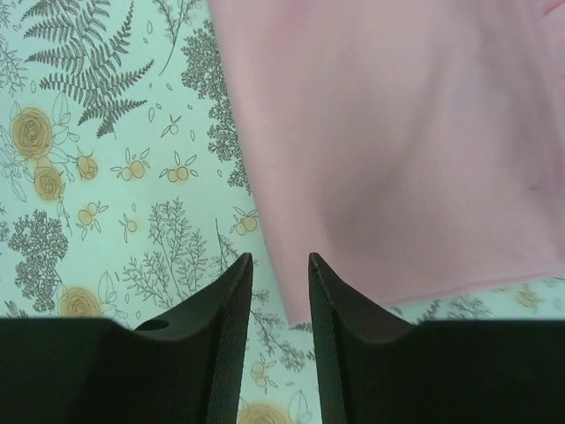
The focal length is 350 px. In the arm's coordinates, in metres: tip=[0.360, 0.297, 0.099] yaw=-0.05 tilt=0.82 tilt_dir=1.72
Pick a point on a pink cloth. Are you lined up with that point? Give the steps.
Pink cloth: pixel (401, 130)
Where the gripper would land if it went straight down: (308, 235)
Error right in the image ≈ 0.058 m
Error up in the image ≈ 0.067 m
Image right, in the arm's axes = (cos(yaw), sin(yaw)) = (cos(-0.05), sin(-0.05)) = (0.999, -0.050)
Image up, in the arm's axes = (-sin(yaw), cos(yaw)) = (0.050, 0.999)
Move = error right × image right + error up × image up = 0.058 × (0.999, -0.050) + 0.067 × (0.050, 0.999) = (0.061, 0.064) m
Goal = tip + move = (0.360, 0.297) + (0.061, 0.064) = (0.421, 0.361) m
Length of the move = √(0.061² + 0.064²) = 0.088 m
Lined up (within 0.02 m)? 0.088 ≥ 0.02, so no
